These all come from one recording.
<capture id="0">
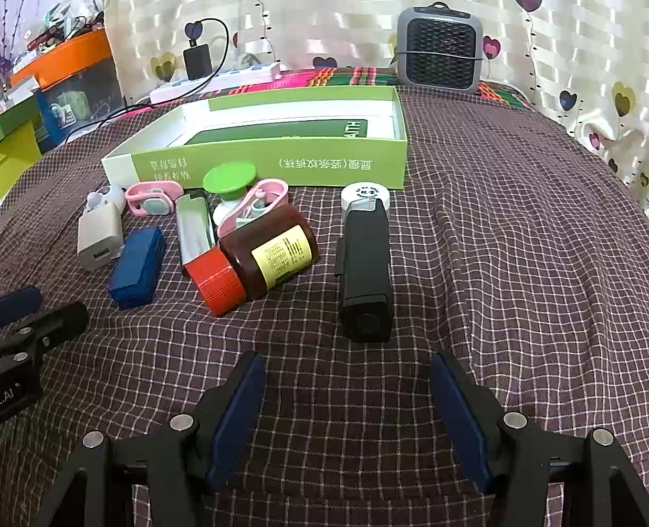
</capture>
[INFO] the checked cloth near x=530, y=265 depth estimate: 14.8 centimeters
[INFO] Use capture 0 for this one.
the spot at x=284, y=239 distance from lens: 13.6 centimeters
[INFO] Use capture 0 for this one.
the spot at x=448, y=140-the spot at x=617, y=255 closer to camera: the spot at x=617, y=255
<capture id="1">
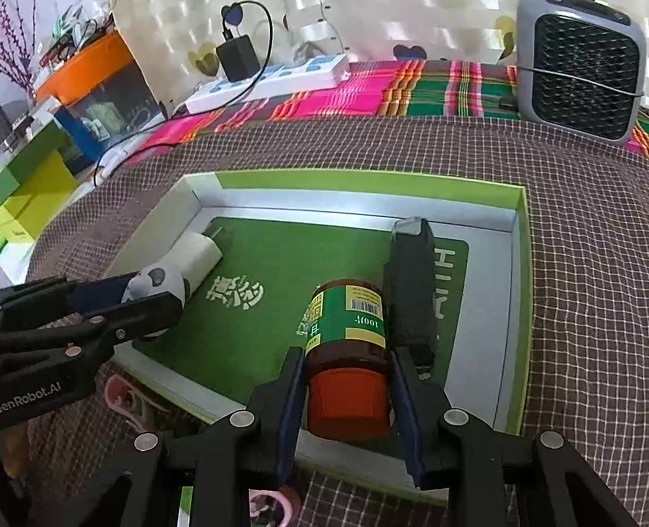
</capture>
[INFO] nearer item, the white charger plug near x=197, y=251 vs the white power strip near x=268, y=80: the white charger plug
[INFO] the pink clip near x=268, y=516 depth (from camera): 10.1 centimeters
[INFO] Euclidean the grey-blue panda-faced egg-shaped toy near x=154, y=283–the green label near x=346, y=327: 11.3 centimeters
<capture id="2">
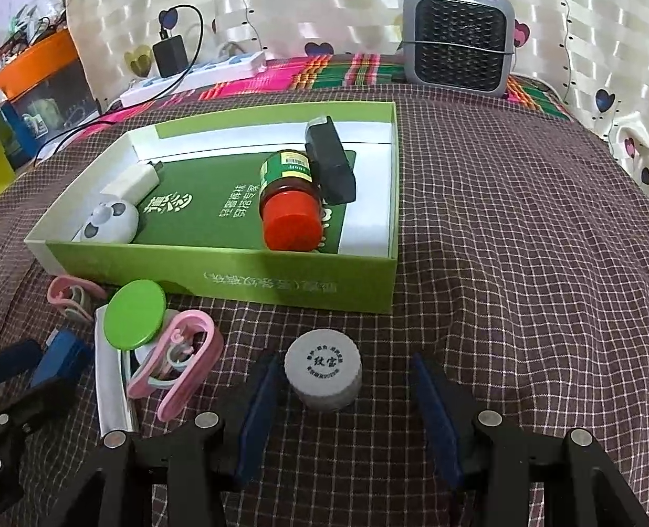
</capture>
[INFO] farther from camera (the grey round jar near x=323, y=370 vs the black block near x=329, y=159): the black block
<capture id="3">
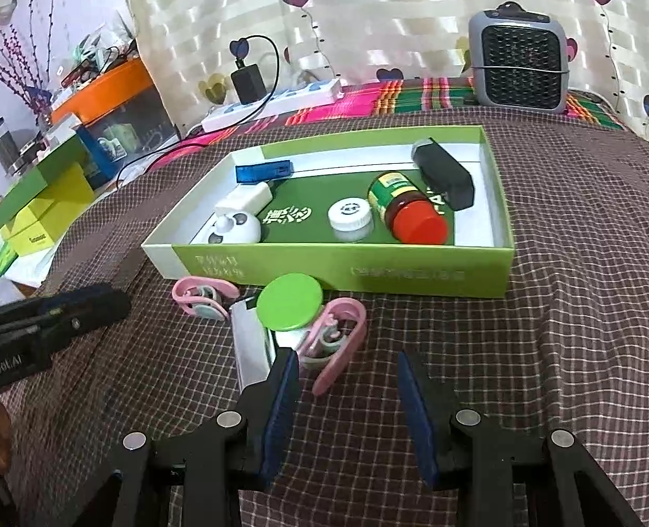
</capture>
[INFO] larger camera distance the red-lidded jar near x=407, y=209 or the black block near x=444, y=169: the black block
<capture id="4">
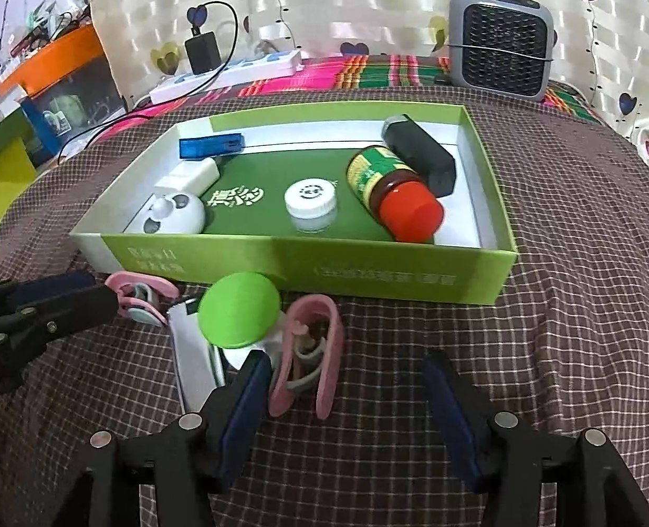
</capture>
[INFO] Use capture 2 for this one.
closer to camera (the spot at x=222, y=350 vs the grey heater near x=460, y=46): the spot at x=222, y=350
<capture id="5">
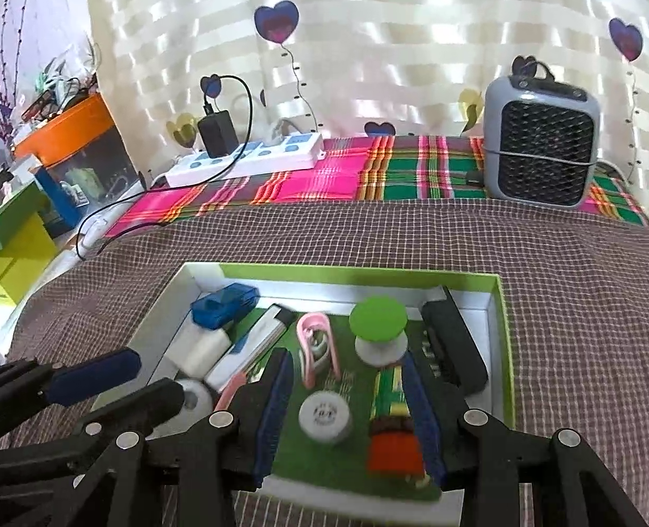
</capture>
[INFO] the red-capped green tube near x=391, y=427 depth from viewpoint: 13.0 centimeters
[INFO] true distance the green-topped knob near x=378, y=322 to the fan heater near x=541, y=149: 21.7 centimeters
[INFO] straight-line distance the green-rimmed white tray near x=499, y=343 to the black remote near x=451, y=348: 3.0 centimeters
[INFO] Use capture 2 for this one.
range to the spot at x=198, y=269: 13.0 centimeters
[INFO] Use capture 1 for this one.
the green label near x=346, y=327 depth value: 10.8 centimeters
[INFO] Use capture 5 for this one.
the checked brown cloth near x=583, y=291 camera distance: 19.2 centimeters
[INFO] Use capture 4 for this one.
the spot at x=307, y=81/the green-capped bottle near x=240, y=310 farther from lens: the spot at x=307, y=81
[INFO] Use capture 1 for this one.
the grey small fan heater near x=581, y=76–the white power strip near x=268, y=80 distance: 36.0 centimeters
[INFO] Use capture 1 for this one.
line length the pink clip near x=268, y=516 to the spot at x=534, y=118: 32.2 centimeters
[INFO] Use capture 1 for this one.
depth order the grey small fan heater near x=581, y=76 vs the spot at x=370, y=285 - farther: the grey small fan heater near x=581, y=76
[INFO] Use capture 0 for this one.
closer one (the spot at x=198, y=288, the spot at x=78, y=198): the spot at x=198, y=288
